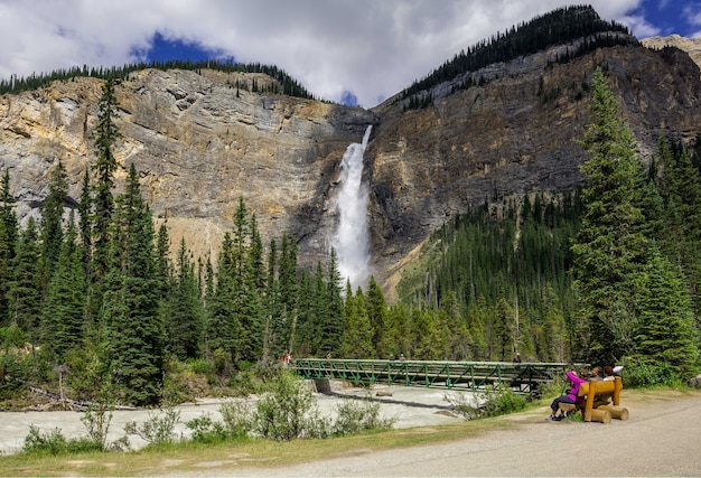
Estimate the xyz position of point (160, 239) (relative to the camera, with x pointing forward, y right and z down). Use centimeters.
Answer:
(6222, -2392, 0)

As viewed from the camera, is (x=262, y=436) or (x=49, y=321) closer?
(x=262, y=436)

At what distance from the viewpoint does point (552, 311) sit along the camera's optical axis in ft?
249

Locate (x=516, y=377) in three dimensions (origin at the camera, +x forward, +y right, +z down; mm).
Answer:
(24422, 8227, 6870)

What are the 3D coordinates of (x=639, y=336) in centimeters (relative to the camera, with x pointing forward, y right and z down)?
(1797, 1054, 355)

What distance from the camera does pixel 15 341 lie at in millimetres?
40312

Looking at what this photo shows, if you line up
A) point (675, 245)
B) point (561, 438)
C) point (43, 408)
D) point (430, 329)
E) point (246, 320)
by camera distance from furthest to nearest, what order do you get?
1. point (430, 329)
2. point (246, 320)
3. point (675, 245)
4. point (43, 408)
5. point (561, 438)

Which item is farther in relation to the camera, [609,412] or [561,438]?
[609,412]

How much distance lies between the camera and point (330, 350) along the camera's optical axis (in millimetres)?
58531

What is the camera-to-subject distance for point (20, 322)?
4997 centimetres

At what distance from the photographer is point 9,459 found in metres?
9.91

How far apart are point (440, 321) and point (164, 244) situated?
1514 inches

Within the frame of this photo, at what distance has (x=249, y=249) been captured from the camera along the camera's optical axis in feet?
223

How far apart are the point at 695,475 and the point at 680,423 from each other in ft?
15.6

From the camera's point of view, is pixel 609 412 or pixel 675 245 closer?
pixel 609 412

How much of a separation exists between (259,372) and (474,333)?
3699 cm

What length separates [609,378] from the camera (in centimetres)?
1176

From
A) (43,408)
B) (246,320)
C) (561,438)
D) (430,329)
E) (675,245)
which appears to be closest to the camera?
(561,438)

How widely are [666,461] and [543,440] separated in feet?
7.32

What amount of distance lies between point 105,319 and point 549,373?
25296mm

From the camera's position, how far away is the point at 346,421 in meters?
13.3

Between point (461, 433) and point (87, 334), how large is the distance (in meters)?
29.5

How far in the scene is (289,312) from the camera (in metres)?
69.6
